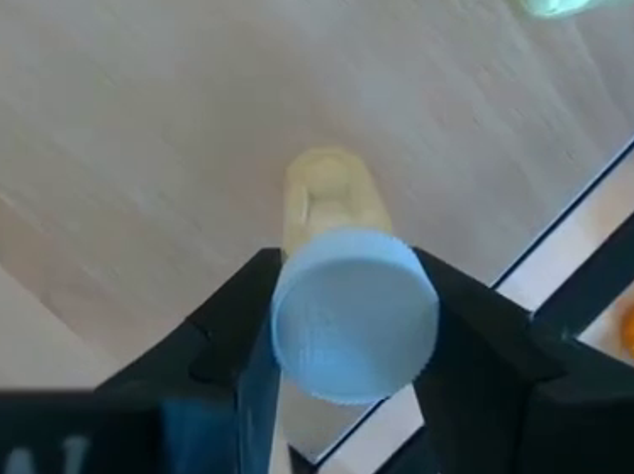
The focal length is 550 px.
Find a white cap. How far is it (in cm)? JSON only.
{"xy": [356, 297], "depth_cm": 7.9}
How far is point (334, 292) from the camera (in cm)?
7.8
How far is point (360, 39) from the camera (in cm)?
12.9
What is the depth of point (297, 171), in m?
0.132
